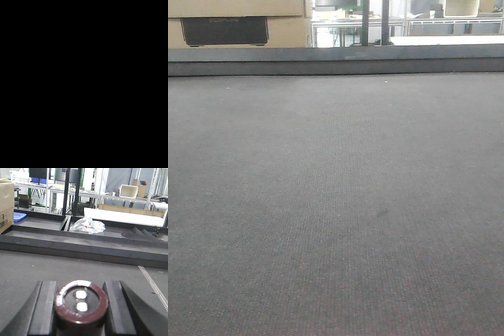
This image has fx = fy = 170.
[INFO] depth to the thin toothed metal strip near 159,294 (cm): 65.0
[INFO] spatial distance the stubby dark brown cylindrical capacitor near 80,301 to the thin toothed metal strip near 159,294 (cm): 64.0
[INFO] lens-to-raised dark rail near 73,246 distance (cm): 79.3
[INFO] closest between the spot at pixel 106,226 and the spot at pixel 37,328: spot at pixel 37,328
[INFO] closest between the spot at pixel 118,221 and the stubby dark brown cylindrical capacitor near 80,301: stubby dark brown cylindrical capacitor near 80,301
